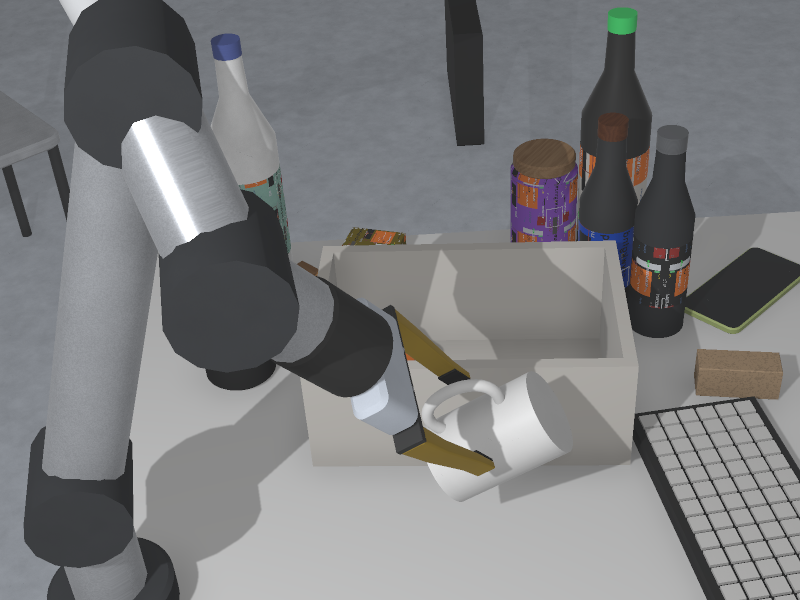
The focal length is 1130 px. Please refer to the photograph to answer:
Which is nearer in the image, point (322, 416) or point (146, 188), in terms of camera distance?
point (146, 188)

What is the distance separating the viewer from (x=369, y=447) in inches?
41.82

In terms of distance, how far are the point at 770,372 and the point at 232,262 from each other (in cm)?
65.6

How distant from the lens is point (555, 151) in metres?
1.266

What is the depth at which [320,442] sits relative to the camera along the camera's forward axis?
106.2 centimetres

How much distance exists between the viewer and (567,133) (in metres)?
3.548

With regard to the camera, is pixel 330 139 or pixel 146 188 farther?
pixel 330 139

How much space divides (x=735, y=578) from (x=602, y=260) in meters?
0.357

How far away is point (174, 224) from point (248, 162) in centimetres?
55.5

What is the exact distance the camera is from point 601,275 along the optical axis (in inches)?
45.66

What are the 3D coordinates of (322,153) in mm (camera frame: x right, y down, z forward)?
(-243, -459, 3535)

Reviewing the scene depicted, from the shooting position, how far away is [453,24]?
3365 mm

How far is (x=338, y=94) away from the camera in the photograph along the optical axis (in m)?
3.866

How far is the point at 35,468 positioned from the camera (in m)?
0.855

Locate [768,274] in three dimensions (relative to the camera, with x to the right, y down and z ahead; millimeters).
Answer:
(416, -29, 1275)

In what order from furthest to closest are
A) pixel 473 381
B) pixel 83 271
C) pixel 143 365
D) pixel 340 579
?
pixel 143 365 > pixel 340 579 > pixel 473 381 > pixel 83 271

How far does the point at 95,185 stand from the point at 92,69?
0.086 metres
